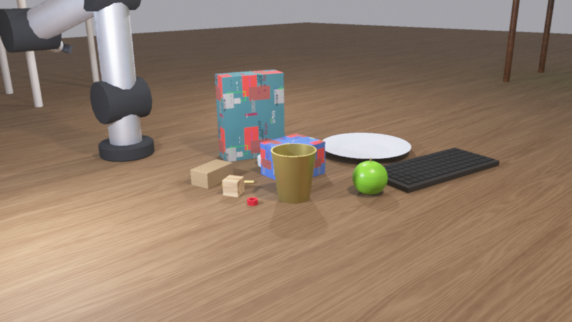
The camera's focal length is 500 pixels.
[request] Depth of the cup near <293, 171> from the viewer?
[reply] about 0.95 metres
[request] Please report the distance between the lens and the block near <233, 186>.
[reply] about 1.01 metres
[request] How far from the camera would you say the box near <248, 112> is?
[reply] about 1.21 metres
